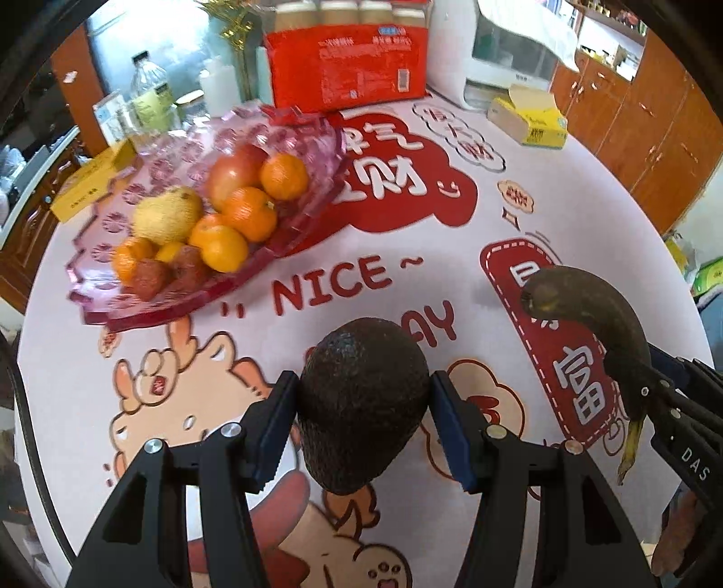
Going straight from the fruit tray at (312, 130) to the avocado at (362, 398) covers 24.0cm.
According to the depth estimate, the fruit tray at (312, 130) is 22.2cm from the camera.
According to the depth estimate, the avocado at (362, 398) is 9.4cm from the camera.
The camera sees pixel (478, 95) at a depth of 36.1cm.
